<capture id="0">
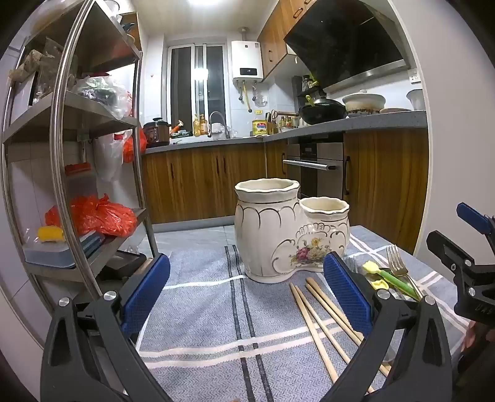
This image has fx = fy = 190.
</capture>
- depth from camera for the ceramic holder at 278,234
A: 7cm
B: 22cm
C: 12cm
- B
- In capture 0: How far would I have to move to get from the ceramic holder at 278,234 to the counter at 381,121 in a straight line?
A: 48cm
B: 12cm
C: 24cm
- A
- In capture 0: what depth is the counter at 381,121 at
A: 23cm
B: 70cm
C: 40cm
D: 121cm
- C
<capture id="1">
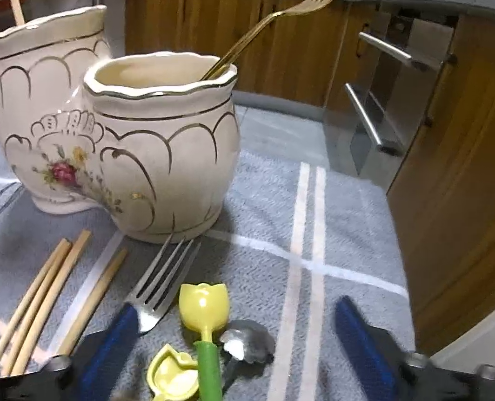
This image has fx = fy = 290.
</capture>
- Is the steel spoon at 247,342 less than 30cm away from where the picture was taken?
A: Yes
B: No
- A
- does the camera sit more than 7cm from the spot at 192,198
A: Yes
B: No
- A
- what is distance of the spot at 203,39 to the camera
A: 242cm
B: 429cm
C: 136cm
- C
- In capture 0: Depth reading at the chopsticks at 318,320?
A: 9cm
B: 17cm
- B
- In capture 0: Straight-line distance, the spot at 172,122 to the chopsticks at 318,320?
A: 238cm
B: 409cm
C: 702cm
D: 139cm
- A
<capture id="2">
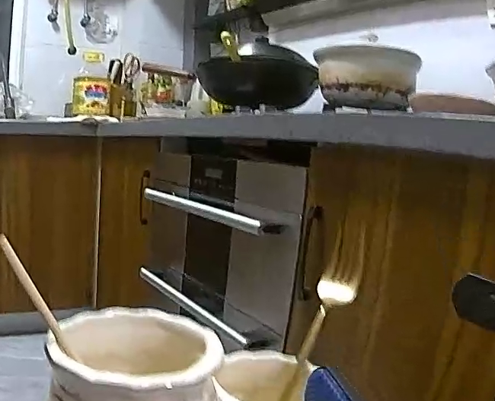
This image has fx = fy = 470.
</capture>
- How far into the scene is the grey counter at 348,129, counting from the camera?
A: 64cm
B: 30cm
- A
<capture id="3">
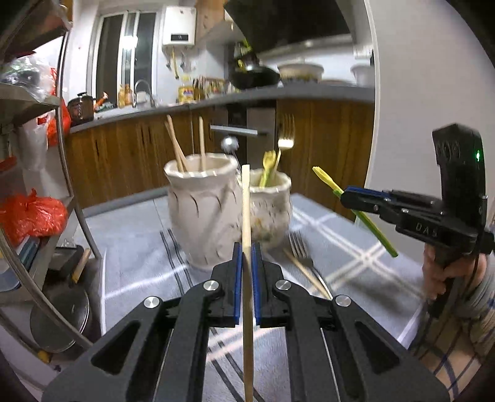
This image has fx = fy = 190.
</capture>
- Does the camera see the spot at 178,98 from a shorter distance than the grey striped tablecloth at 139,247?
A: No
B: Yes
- A
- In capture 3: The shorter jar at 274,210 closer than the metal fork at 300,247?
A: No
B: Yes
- B
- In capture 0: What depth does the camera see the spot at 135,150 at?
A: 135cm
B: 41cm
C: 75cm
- C
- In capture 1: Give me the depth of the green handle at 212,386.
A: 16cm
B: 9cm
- B
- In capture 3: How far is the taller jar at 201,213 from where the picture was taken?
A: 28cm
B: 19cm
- B
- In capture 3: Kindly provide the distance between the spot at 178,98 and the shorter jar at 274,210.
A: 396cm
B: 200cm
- B
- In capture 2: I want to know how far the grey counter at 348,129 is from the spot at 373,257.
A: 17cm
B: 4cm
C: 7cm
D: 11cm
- A
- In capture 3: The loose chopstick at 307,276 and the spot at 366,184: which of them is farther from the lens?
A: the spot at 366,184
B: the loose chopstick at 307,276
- A
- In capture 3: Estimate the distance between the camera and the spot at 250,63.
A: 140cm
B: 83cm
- A
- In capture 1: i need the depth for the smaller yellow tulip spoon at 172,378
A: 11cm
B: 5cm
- A
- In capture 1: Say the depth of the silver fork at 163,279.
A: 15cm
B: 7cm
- A
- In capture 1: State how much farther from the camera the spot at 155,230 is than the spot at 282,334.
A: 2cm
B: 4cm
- A
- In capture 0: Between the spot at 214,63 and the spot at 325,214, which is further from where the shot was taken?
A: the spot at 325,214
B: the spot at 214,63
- B
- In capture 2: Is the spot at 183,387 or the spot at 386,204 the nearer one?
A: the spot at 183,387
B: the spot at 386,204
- A
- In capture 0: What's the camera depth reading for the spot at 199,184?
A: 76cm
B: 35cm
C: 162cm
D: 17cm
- C
